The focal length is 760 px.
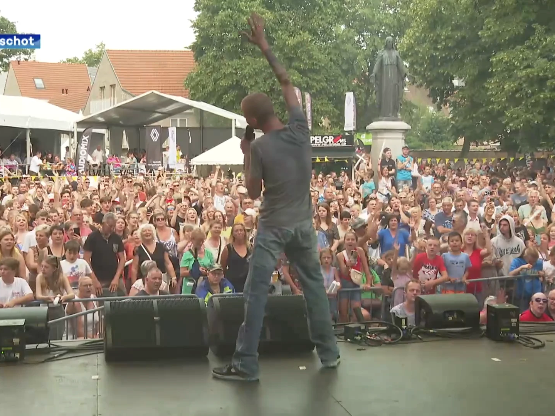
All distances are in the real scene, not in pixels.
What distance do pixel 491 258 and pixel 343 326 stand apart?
2.39 meters

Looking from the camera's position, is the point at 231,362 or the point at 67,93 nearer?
the point at 231,362

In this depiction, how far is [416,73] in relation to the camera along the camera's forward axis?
24.1 m

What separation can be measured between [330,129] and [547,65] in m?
9.16

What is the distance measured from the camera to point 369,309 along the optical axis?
5.59 meters

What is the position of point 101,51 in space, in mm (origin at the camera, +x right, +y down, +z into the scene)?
(-7745, -6899, 33372)

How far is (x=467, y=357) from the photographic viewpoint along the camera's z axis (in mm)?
4034

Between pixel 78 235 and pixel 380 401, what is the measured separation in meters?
4.41

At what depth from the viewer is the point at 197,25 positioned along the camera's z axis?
2271 cm

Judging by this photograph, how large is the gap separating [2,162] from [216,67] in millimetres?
7227

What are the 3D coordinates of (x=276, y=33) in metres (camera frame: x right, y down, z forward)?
(-0.03, -4.77, 20.84)

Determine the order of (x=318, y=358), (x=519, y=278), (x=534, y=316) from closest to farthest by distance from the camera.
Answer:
(x=318, y=358)
(x=534, y=316)
(x=519, y=278)

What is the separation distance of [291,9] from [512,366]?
19087 mm

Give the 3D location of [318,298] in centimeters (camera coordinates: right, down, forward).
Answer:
(20, 44, 370)

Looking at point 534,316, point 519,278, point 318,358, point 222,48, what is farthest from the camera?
point 222,48

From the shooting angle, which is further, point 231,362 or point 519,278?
point 519,278

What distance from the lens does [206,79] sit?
23.3 metres

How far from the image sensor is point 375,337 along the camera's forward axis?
4.40 meters

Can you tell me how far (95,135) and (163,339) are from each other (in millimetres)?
22053

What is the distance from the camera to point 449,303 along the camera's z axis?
181 inches

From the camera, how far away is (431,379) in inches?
143

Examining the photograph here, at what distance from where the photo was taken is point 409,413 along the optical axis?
315 cm

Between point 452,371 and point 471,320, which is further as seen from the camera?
point 471,320
